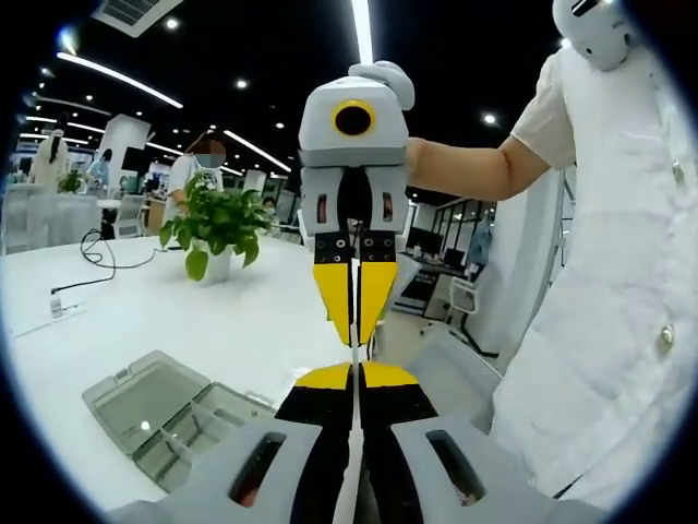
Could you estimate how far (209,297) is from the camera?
20.27 inches

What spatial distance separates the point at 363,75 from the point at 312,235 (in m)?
0.132

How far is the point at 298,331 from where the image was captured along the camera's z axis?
0.497 m

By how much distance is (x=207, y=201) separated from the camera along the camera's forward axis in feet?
1.833

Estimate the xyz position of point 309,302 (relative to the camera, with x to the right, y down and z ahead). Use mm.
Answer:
(-138, 129, 691)

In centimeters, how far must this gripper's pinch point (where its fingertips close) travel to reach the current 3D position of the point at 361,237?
7.8

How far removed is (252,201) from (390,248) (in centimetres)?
62.1

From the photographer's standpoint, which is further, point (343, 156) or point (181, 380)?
point (181, 380)

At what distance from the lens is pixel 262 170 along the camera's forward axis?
4.819 metres

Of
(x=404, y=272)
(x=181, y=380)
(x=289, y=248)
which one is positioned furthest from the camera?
(x=289, y=248)

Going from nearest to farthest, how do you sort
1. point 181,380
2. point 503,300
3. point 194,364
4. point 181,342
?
point 181,380, point 194,364, point 181,342, point 503,300

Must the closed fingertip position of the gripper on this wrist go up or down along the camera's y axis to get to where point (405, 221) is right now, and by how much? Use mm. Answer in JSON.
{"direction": "up", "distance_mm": 85}

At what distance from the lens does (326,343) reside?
47.6 cm

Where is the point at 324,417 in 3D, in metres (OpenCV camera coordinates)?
(-0.009, 0.050, 0.061)

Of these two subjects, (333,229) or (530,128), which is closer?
(333,229)

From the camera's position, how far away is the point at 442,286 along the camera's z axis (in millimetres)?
2896

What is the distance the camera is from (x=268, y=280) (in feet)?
2.617

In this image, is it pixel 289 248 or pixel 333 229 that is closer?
pixel 333 229

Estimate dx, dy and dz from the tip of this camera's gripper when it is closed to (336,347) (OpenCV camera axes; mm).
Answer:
(-41, 127, 352)

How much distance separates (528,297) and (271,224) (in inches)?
85.30

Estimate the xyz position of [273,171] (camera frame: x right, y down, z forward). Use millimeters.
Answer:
(-1870, -2064, 4813)

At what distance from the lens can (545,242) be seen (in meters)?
1.584

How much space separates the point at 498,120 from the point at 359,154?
3.519 metres

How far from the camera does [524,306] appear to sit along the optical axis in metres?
1.686

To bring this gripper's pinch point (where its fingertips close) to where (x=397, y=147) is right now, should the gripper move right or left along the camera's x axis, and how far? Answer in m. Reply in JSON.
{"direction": "right", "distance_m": 0.028}

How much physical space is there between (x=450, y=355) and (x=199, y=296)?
0.581 metres

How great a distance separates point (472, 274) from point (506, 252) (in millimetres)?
559
